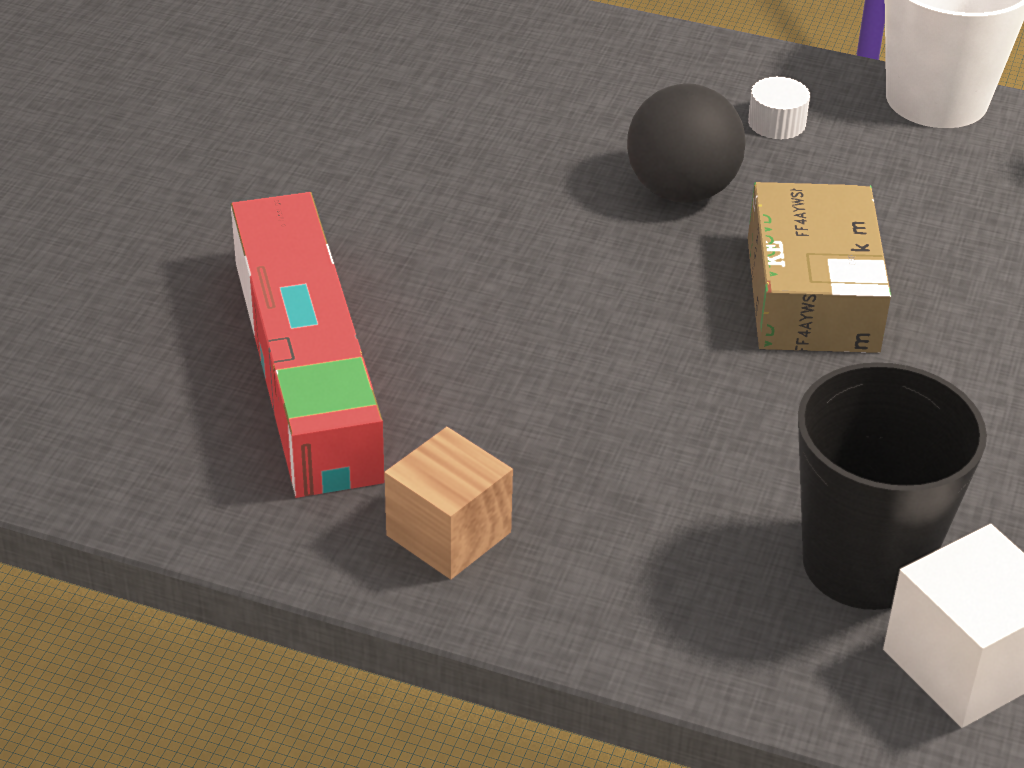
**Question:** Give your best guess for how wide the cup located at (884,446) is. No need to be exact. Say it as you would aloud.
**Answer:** seven centimetres

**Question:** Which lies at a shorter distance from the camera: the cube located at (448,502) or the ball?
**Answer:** the cube

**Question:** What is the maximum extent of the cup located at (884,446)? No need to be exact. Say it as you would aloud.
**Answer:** eleven centimetres

